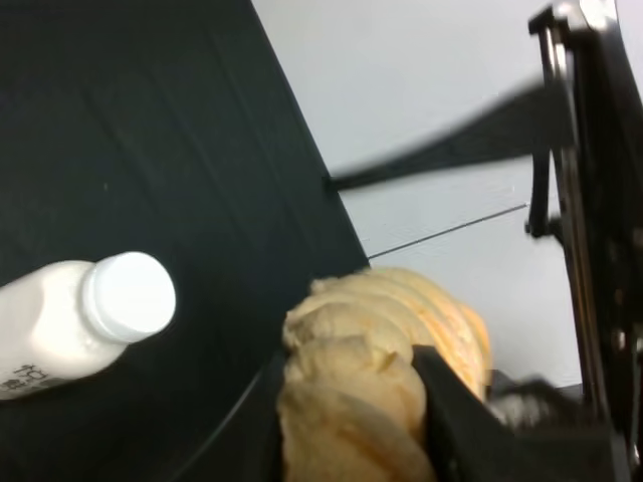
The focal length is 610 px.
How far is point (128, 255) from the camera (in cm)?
25.5
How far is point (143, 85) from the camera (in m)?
0.512
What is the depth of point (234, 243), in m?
0.557
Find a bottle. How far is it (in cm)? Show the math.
Position in the image: (72, 315)
Endpoints: (61, 262), (95, 371)
Size in pixels = √((95 − 61)² + (371 − 262)²) = 114 px
Real size ≈ 4.8 cm
Depth = focal length × real size / size in pixels = 610 × 4.8 / 114 = 25.7 cm
